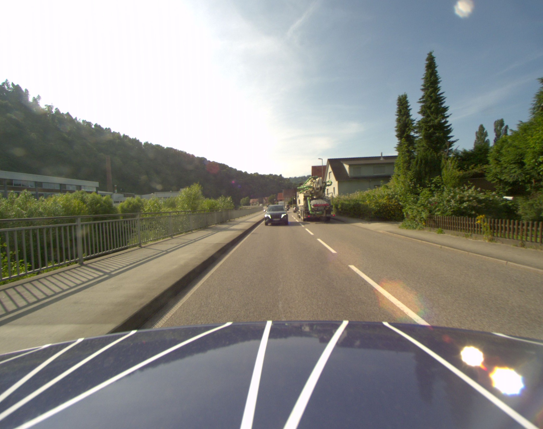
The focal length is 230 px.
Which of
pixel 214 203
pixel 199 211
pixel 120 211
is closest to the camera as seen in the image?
pixel 199 211

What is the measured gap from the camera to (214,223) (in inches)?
670

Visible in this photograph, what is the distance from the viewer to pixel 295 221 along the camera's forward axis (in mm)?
22940

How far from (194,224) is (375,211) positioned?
41.3 ft

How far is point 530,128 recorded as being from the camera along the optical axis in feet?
33.7

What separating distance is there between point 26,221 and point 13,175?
3344cm

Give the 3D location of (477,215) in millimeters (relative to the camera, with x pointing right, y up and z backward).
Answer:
(9318, -28, -10274)

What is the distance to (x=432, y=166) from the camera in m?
16.4

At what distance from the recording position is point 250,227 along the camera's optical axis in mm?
16040

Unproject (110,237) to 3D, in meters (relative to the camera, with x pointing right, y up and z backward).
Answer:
(-4.72, -0.67, -6.59)

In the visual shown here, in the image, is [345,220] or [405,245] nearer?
[405,245]

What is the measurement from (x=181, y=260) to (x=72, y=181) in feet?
245

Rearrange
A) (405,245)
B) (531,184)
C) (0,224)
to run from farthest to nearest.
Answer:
(0,224)
(531,184)
(405,245)

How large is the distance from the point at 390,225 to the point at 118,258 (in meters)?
15.2

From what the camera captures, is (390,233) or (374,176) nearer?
(390,233)

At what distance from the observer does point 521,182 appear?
418 inches

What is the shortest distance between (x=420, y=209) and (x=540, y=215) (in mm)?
5327

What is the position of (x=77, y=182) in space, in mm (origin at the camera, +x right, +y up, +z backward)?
(-53506, 8811, -61613)

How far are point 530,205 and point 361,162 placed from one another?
27.3m

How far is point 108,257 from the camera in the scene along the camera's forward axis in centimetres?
659

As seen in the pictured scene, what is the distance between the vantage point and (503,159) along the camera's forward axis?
456 inches

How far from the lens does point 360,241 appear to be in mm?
9742

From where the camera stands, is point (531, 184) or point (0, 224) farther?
point (0, 224)
